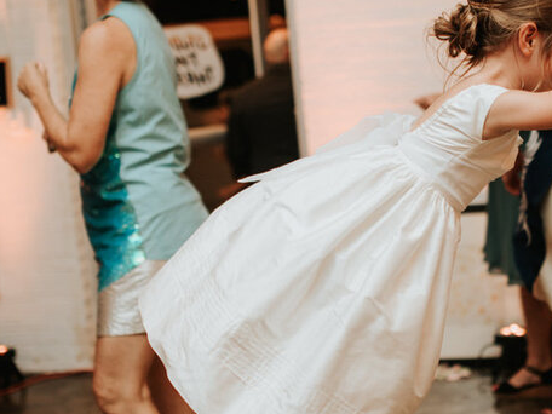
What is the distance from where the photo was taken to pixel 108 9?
252 centimetres

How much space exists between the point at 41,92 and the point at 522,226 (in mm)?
1402

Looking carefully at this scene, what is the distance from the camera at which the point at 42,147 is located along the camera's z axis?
15.3ft

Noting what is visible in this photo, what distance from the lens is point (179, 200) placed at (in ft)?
8.31

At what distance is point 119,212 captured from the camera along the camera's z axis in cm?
250

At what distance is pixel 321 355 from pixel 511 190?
61.9 inches

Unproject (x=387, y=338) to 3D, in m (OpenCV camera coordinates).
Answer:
(0.22, 0.25, 1.74)

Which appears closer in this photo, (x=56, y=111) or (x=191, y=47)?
(x=56, y=111)

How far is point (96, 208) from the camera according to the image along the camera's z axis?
8.32 ft

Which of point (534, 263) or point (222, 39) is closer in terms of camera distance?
point (534, 263)

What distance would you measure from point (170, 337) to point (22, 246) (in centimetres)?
309

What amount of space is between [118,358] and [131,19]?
0.91 meters

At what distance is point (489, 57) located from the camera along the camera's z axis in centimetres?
190

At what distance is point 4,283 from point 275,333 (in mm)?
3348

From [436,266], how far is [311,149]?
2610 mm

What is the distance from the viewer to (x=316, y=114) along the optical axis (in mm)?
4340

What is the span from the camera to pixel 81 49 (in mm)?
2421

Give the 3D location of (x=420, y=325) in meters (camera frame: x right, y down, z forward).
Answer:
(0.28, 0.23, 1.75)

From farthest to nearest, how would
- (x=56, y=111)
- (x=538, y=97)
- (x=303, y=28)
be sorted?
1. (x=303, y=28)
2. (x=56, y=111)
3. (x=538, y=97)

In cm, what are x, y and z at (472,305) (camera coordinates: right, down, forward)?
(93, 47, 426)

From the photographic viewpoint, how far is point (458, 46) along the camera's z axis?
6.32 ft

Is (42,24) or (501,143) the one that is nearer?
(501,143)

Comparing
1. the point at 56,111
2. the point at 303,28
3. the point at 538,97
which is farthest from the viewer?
the point at 303,28
